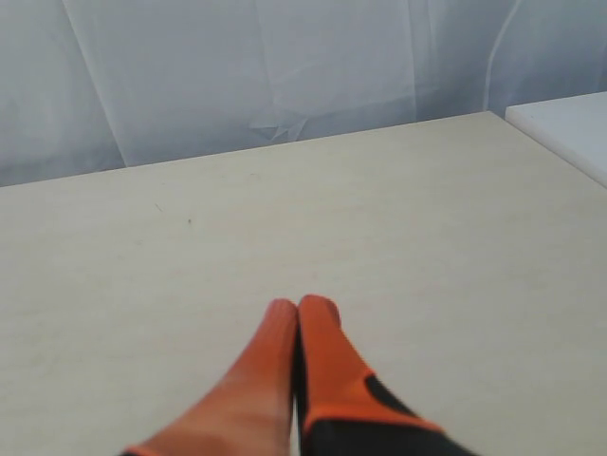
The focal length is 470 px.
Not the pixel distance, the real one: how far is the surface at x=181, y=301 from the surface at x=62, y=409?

My estimate is 12.0 centimeters.

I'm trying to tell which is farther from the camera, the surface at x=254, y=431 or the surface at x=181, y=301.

It would be the surface at x=181, y=301.

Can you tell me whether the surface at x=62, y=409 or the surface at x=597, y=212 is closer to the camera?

It's the surface at x=62, y=409.

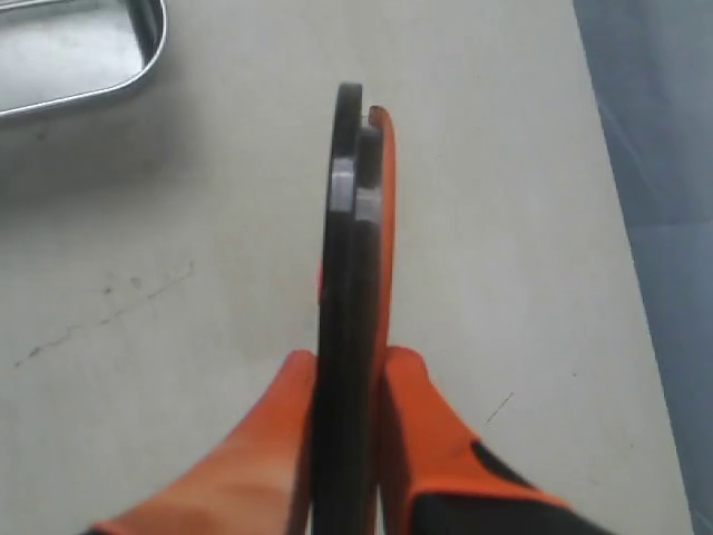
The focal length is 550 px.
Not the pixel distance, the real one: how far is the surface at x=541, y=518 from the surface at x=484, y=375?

My estimate is 33.6 centimeters.

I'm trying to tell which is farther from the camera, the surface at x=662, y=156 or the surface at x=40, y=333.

It would be the surface at x=662, y=156.

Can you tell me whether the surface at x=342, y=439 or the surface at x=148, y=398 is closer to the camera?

It's the surface at x=342, y=439.

